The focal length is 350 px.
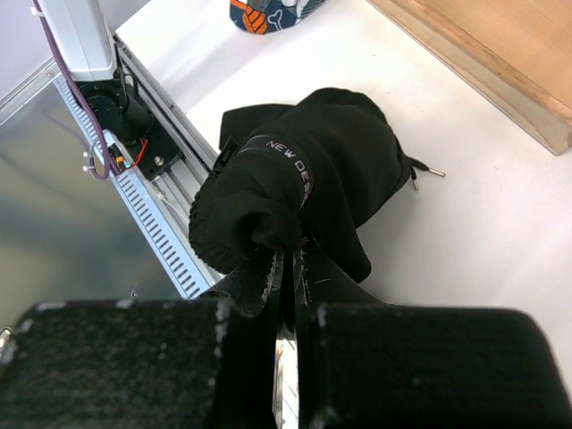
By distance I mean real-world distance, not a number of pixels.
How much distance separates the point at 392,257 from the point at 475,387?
41.3cm

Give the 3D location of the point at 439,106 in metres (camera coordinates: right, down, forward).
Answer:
(0.209, -0.155, 0.487)

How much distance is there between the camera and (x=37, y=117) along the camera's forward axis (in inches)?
27.61

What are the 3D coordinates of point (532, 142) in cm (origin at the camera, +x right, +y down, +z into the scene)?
(30.3, -9.4, 43.3)

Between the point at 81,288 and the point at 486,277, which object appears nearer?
the point at 486,277

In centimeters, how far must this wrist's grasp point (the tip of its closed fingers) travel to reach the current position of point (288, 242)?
3.7

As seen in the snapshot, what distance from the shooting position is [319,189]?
0.165 metres

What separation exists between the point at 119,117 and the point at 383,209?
390mm

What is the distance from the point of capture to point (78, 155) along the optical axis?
630mm

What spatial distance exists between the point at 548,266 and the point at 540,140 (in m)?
0.158

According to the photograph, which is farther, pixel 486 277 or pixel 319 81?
pixel 319 81

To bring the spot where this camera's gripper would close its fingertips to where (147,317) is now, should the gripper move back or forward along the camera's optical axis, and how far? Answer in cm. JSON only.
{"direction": "back", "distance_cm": 11.4}

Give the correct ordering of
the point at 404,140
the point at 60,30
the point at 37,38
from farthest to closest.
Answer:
the point at 37,38
the point at 404,140
the point at 60,30

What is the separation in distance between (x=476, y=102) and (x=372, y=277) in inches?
11.11

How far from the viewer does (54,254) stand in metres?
0.555

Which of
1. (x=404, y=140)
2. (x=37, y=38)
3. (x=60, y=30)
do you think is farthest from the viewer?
(x=37, y=38)

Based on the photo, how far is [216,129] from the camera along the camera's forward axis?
0.571m

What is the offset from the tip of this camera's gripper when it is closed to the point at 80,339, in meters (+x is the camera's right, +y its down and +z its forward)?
(-0.018, -0.005, -0.117)

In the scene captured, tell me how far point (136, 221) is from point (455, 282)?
1.470 ft

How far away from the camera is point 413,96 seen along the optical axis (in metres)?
0.503

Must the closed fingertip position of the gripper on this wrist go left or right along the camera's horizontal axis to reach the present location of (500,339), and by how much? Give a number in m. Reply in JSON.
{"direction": "right", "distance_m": 0.020}

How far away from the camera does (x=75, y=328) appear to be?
1.31 inches

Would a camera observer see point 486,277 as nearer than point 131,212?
Yes

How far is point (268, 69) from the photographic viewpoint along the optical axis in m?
0.595

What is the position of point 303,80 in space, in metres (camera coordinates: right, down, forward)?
(0.022, -0.222, 0.566)

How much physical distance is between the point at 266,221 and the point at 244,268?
0.025m

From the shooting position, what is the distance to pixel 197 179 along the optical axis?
0.537m
